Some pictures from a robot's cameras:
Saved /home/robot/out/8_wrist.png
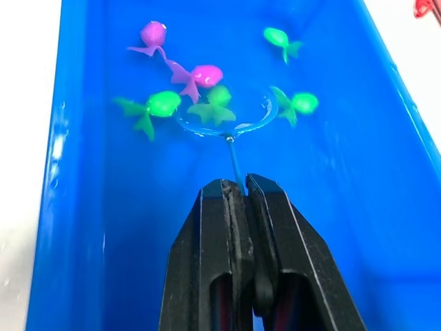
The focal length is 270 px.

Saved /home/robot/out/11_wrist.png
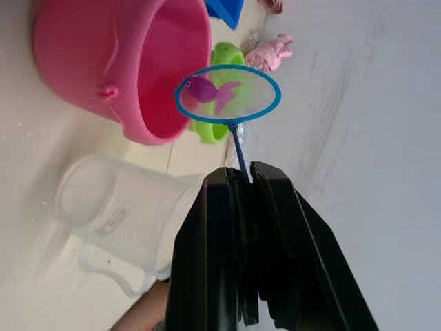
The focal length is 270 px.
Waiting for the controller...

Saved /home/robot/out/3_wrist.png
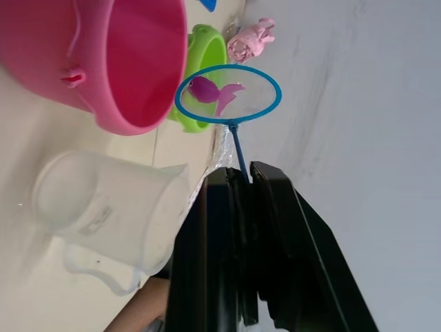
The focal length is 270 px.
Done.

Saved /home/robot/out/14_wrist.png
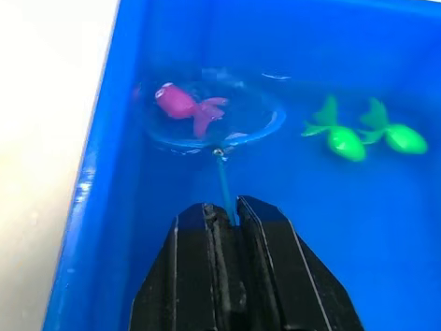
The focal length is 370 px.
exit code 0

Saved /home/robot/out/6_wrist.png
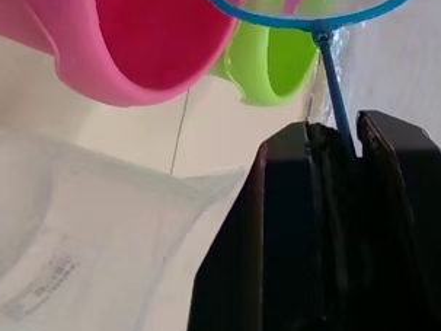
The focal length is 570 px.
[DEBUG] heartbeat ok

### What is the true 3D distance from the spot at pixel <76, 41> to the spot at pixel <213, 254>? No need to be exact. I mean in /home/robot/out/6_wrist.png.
Roughly 4 inches

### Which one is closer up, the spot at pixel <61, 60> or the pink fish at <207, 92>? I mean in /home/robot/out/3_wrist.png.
The spot at pixel <61, 60>

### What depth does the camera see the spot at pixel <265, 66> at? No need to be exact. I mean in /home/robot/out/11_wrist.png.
Roughly 25 inches

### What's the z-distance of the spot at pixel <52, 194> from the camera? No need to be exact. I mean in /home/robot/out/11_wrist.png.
Roughly 10 inches

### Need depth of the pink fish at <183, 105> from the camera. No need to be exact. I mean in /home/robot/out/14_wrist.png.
Roughly 7 inches

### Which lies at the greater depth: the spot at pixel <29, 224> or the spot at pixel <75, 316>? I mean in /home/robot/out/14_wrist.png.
The spot at pixel <29, 224>

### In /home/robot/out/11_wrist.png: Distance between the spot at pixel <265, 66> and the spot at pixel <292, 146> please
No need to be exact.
Roughly 11 inches

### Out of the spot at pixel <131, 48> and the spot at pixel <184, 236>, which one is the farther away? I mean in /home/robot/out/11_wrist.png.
The spot at pixel <131, 48>

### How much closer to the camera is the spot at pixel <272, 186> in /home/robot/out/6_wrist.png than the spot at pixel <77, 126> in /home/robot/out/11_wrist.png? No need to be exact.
8 inches

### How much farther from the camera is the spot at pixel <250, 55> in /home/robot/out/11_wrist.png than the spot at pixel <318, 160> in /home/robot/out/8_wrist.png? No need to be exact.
16 inches

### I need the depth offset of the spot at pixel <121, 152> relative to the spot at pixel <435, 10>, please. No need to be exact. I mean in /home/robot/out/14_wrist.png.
Roughly -3 inches

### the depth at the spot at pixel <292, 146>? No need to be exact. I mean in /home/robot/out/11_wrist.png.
Roughly 32 inches

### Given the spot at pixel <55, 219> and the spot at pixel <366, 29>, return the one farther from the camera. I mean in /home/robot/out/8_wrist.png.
The spot at pixel <366, 29>

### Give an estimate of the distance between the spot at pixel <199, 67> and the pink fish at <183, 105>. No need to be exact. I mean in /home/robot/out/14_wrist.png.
Roughly 1 inch

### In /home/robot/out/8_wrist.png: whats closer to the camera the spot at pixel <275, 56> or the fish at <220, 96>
The fish at <220, 96>

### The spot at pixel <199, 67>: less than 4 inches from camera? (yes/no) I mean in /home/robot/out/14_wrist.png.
No

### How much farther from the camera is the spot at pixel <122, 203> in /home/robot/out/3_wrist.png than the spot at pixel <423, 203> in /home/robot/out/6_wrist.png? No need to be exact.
7 inches

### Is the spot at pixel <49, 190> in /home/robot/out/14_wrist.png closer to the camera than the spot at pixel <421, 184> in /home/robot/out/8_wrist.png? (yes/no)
No

